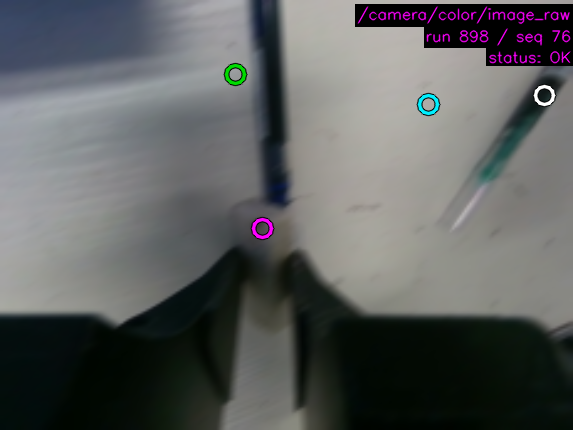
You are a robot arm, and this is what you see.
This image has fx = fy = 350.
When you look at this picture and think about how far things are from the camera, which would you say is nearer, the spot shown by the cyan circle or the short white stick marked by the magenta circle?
the short white stick marked by the magenta circle

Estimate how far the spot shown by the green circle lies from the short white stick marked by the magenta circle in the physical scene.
~5.5 cm

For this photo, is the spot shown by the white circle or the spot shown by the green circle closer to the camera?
the spot shown by the green circle

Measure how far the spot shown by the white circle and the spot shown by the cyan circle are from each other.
~6.0 cm

